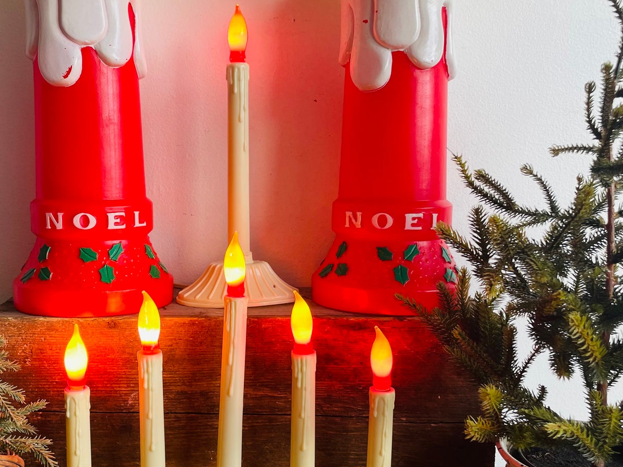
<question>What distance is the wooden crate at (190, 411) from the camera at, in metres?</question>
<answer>That's 0.779 metres.</answer>
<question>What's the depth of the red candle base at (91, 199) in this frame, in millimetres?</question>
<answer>It's 782 millimetres away.</answer>
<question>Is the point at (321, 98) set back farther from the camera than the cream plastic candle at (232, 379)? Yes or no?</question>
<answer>yes</answer>
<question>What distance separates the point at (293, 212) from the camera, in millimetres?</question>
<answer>902 millimetres from the camera.</answer>
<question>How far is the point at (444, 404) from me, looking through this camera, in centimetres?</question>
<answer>Close to 77.0 centimetres.</answer>
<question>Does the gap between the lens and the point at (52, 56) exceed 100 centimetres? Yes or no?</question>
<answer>no</answer>
